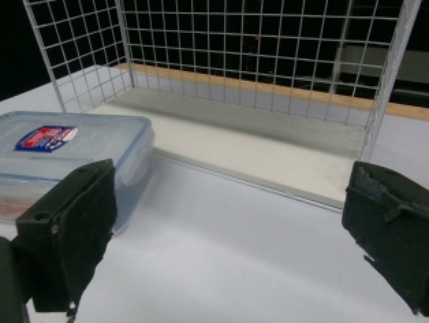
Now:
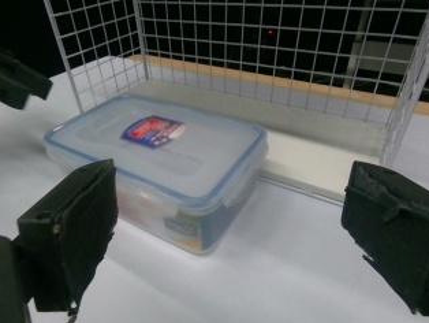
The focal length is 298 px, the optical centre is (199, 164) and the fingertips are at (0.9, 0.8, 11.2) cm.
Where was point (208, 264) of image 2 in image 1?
[194, 265]
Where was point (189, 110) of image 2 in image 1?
[174, 117]
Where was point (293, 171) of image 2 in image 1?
[274, 174]
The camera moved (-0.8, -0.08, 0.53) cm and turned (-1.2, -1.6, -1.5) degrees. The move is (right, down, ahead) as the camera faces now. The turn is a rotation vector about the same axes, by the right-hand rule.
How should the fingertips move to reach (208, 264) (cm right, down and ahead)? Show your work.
Match in image 1: (194, 265)
Lens distortion: small
Without the rotation = (194, 265) rotated by (1.2, 1.6, 1.5) degrees = (200, 258)
Disparity in x = 200 - 208 = -8 px, too small to triangulate
Estimated depth ≈ 24.4 cm
Right of the camera = (x - centre x) * depth / focal length = (208 - 199) * 24.4 / 298 = 0.7 cm
Down from the camera = (y - centre y) * depth / focal length = (264 - 164) * 24.4 / 298 = 8.2 cm
From the fingertips = (right, down, depth) - fingertips = (0.7, 8.2, 24.4) - (0.9, 0.8, 11.2) = (-0.2, 7.4, 13.2) cm
Would the fingertips close on that exact spot? no
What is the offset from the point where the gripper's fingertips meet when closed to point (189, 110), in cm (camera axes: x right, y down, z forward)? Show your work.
Match in image 1: (174, 117)
Lens distortion: small
Without the rotation = (174, 117) rotated by (1.2, 1.6, 1.5) degrees = (184, 110)
Disparity in x = 184 - 189 = -5 px, too small to triangulate
Estimated depth ≈ 31.3 cm
Right of the camera = (x - centre x) * depth / focal length = (189 - 199) * 31.3 / 298 = -1.1 cm
Down from the camera = (y - centre y) * depth / focal length = (110 - 164) * 31.3 / 298 = -5.7 cm
From the fingertips = (right, down, depth) - fingertips = (-1.1, -5.7, 31.3) - (0.9, 0.8, 11.2) = (-2.0, -6.5, 20.1) cm
Would the fingertips close on that exact spot? no
